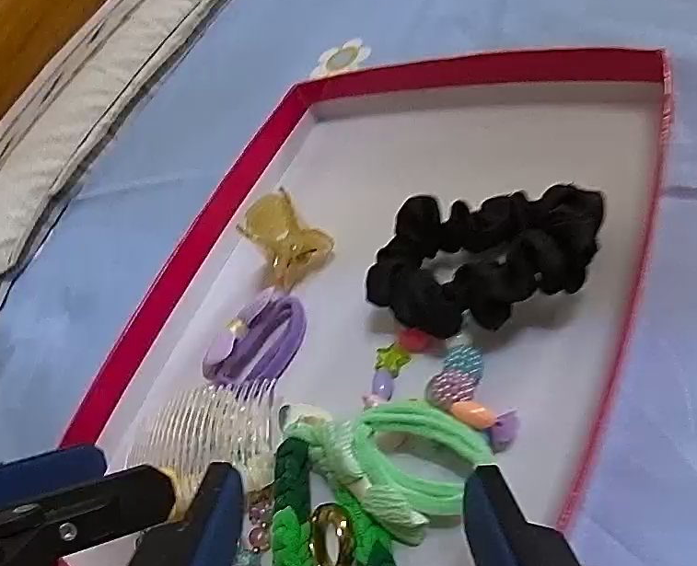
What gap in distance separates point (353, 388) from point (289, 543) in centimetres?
6.4

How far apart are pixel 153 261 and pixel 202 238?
0.245 feet

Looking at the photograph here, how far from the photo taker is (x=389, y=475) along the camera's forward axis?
0.16 metres

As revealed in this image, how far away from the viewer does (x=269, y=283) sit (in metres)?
0.27

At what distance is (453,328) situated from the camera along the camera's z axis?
0.615ft

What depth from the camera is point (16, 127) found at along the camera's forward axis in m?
0.63

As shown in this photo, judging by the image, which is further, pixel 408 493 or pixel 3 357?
pixel 3 357

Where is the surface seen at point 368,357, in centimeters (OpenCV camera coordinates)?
(0.8, 2.8, 21.5)

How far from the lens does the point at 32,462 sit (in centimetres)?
19.3

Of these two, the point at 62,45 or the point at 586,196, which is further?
the point at 62,45

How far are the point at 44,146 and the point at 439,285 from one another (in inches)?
19.40

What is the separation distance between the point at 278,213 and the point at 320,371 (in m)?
0.07

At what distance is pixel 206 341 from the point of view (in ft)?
0.88

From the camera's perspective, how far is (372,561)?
15.3 centimetres

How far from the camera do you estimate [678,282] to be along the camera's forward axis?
0.552 feet

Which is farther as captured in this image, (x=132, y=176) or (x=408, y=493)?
(x=132, y=176)

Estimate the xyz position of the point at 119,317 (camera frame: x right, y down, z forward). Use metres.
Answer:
(-0.140, 0.020, 0.327)
